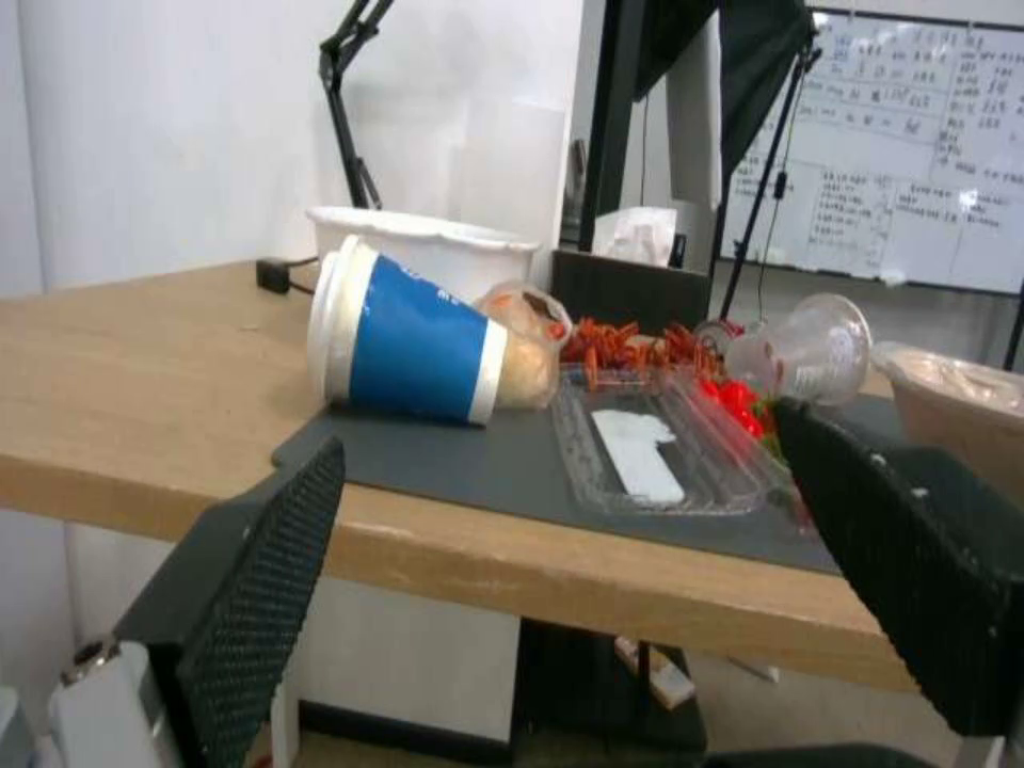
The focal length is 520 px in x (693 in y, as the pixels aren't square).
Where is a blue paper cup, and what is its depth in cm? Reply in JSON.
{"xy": [396, 345], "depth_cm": 32.6}
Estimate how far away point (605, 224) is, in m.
0.784
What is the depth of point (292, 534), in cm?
9.2
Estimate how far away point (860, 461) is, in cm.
8.9
